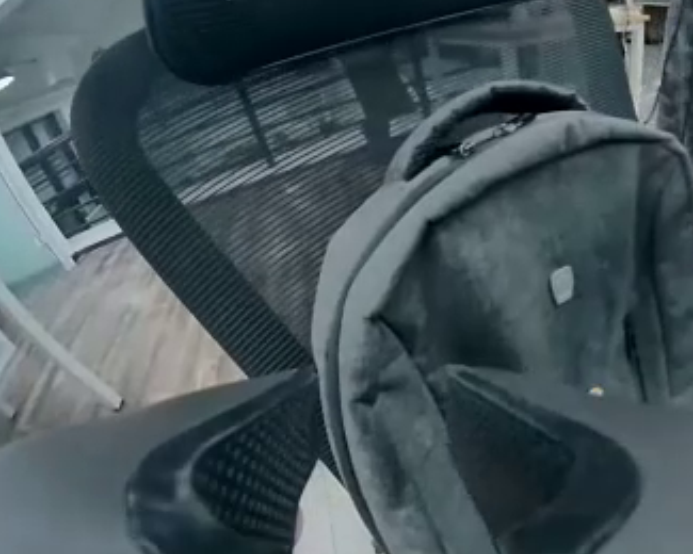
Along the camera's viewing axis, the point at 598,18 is 21 cm out.
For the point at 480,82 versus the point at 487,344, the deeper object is the point at 480,82.
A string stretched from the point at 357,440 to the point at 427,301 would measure 7 cm.
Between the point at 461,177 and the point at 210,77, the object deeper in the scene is the point at 210,77.
